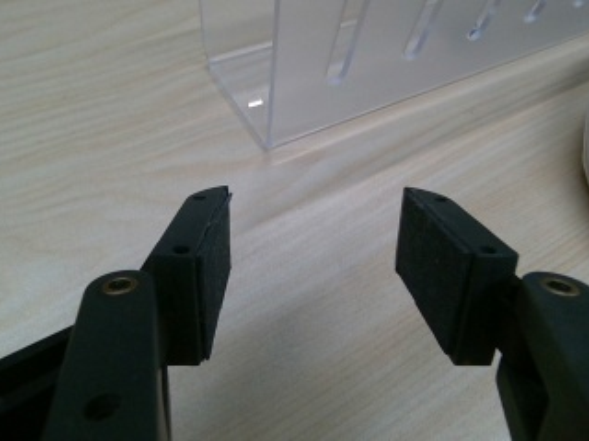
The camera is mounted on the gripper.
Q1. From where the camera sits, does the spot at <11, 28> lie nearer than the spot at <381, 239>? Reply YES or NO.
A1. NO

Q2. If you stretched a string from the spot at <508, 90> straight to the spot at <381, 239>, how long would it be?
A2. 12.3 centimeters

Q3. distance camera the spot at <508, 90>
A3. 20.9 centimeters

Q4. Camera distance of the spot at <556, 45>?
A4. 23.6 centimeters

Q5. I'm trying to tell which is farther from the camera, the spot at <85, 239> or the spot at <120, 30>.
A5. The spot at <120, 30>

Q6. Camera-to-spot at <87, 168> range?
A6. 15.5 centimeters

Q7. How far is the spot at <87, 168> to the spot at <11, 28>?
A7. 10.3 centimeters

